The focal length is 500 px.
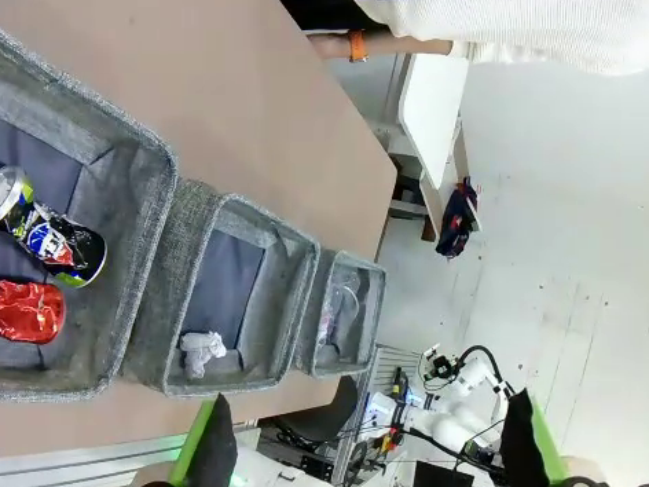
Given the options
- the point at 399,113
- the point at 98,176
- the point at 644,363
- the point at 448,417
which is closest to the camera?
the point at 98,176

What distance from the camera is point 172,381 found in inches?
22.16

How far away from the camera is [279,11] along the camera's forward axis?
637 millimetres

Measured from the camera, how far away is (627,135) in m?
2.369

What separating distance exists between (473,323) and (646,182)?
62.71 inches

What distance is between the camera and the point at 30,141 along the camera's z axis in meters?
0.355

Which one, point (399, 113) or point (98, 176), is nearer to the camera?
point (98, 176)

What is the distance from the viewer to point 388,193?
1192 mm

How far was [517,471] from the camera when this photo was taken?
0.113 m

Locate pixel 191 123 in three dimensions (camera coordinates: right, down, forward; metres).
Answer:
(-0.150, -0.137, 0.540)

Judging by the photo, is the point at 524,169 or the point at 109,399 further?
the point at 524,169

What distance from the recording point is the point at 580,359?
3.126 m

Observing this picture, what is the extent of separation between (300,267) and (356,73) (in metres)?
1.834

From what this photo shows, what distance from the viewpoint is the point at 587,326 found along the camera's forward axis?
3153 mm

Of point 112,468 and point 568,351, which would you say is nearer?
point 112,468

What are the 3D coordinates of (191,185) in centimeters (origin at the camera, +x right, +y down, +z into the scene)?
(-13.8, -6.2, 50.7)

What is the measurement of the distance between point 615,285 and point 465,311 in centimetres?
113.1

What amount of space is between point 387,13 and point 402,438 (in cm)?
245.5

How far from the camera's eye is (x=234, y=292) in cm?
67.8

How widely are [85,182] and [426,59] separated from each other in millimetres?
1131

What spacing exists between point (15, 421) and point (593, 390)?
3538 mm

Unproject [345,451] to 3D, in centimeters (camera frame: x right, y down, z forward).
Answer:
(8.6, 87.2, 196.7)

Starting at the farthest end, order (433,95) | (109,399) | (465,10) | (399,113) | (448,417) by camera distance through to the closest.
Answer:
(448,417)
(433,95)
(399,113)
(465,10)
(109,399)
